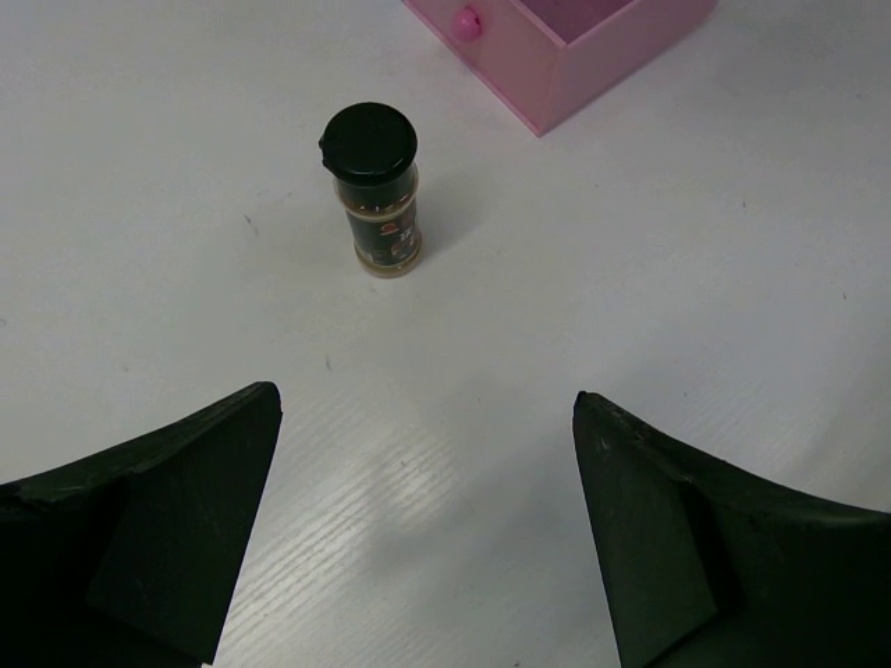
**Question:** Is the pink tray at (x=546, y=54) to the gripper's left or to its right?
1. right
2. left
**Answer:** 1. right

**Question:** Should the TCP slide left or right to align with the spice jar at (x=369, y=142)?
1. left
2. right
**Answer:** 1. left

**Question:** how far forward along the tool axis is the pink tray relative to the finger tips
1. 22.5 centimetres
2. 49.1 centimetres
**Answer:** 1. 22.5 centimetres

**Question:** How far must I push the gripper forward so the fingertips line up with the spice jar?
1. 12.7 centimetres
2. 6.5 centimetres
3. 1.7 centimetres
4. 3.3 centimetres
**Answer:** 1. 12.7 centimetres

